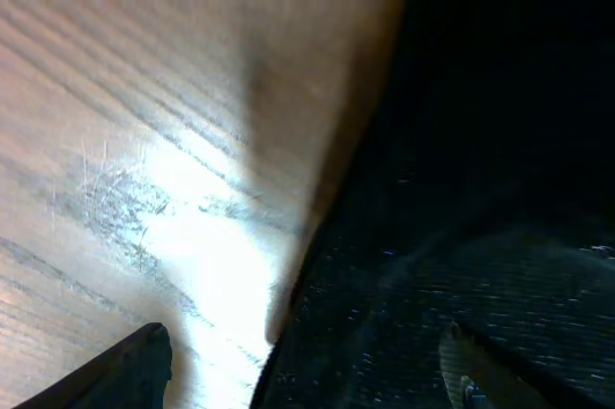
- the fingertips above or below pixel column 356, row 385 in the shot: above
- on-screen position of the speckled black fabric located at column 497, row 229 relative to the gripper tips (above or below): above
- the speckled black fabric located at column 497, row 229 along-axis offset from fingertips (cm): 7.6
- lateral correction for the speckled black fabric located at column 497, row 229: right
